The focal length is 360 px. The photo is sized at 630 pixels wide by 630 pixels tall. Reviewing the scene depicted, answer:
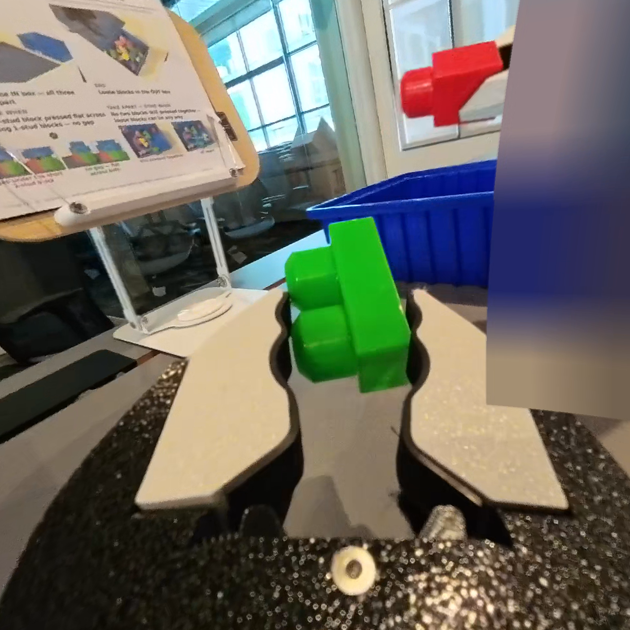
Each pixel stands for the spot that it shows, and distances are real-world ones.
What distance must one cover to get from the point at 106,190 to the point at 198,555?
0.434 metres

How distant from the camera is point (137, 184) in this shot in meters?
0.425

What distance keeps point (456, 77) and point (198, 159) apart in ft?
1.179

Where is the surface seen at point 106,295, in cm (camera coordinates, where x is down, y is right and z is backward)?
(-17.4, -196.4, -371.6)

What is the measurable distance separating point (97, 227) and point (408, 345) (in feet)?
1.350

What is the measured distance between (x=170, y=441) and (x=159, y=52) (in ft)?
1.806

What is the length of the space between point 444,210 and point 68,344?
5.044 ft

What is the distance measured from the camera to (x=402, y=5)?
3.708 meters

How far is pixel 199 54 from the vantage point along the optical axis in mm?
511

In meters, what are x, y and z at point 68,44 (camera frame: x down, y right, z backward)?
(-0.278, -0.249, -0.407)

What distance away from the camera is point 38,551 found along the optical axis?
0.059 m

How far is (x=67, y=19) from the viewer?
41.2 centimetres

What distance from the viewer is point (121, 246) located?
11.041ft

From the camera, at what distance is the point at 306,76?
462.1 cm

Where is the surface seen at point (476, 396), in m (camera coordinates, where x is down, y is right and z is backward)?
(0.019, 0.038, -0.079)

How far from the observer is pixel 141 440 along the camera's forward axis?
0.075 m

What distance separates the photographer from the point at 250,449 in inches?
2.82
